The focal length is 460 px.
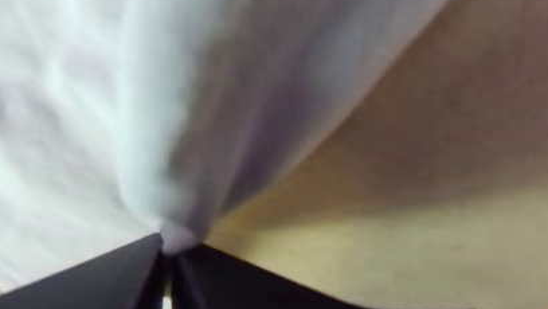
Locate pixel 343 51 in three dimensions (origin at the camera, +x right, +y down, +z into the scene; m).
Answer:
(0.011, -0.015, 0.069)

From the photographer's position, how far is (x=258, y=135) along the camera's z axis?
8.3 centimetres

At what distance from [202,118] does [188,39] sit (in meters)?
0.016

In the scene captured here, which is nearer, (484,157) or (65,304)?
(65,304)

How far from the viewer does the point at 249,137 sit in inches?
3.28

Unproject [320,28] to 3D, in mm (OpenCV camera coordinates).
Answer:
(7, -18, 67)

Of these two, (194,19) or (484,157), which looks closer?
(194,19)

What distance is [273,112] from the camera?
0.079 meters

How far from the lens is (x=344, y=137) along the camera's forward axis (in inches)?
3.38

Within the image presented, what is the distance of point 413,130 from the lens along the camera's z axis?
83mm

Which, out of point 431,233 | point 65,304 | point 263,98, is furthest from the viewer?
point 431,233

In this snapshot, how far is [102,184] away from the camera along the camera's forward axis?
102 mm

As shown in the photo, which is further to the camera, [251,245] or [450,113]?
[251,245]

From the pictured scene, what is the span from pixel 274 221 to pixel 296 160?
0.028m

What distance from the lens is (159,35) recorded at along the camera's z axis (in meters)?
0.068

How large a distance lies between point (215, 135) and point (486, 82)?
4.9 centimetres

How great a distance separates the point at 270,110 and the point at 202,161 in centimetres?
1.7

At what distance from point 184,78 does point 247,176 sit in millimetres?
26

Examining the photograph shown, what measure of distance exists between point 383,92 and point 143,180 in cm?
5.1

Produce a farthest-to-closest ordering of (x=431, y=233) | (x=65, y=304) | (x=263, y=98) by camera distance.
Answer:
1. (x=431, y=233)
2. (x=263, y=98)
3. (x=65, y=304)

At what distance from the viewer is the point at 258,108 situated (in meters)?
0.078

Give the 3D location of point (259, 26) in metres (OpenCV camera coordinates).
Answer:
(-0.002, -0.019, 0.066)

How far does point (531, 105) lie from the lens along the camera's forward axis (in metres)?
0.075
